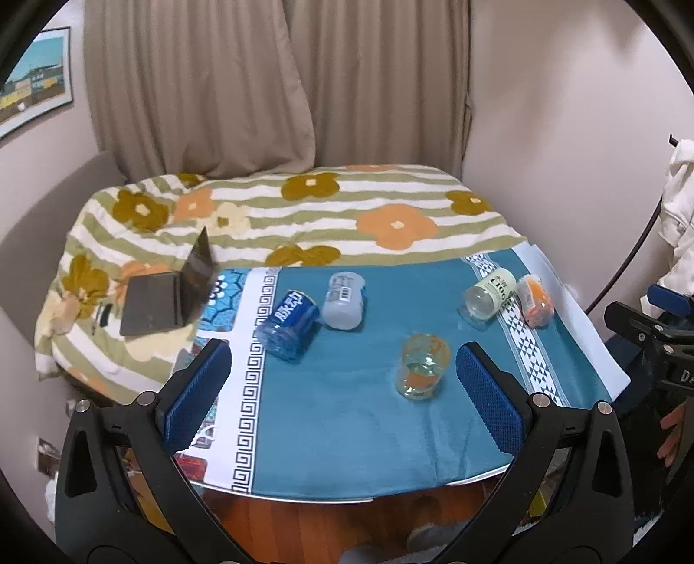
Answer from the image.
### distance camera the point at [242, 119]
(in cm)
117.1

### I need to know: is the point at [285, 216] nearer the camera than the point at [370, 106] is? (yes/no)
Yes.

### At what distance from the camera does the point at [401, 102] appear? (in cm)
126.2

